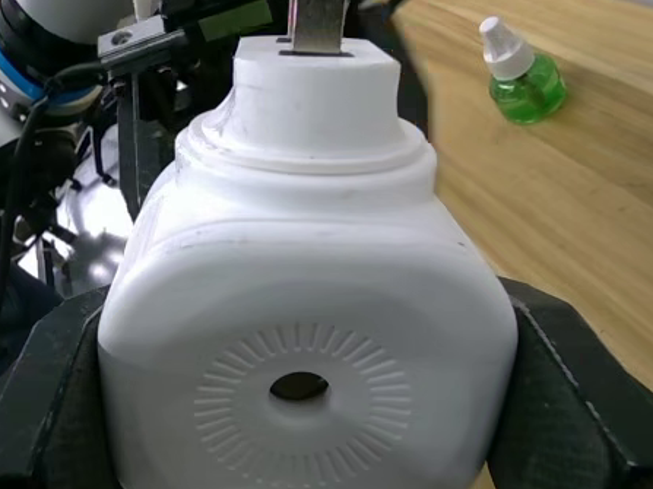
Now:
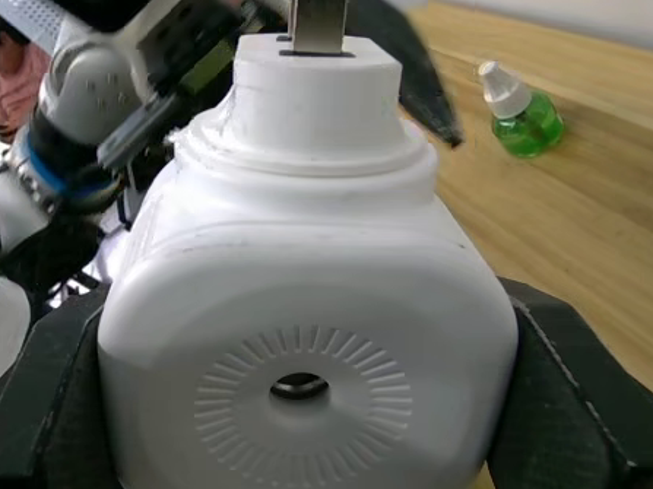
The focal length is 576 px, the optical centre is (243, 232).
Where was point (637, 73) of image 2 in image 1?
[648, 36]
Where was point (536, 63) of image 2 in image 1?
[539, 21]
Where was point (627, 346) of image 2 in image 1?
[623, 331]
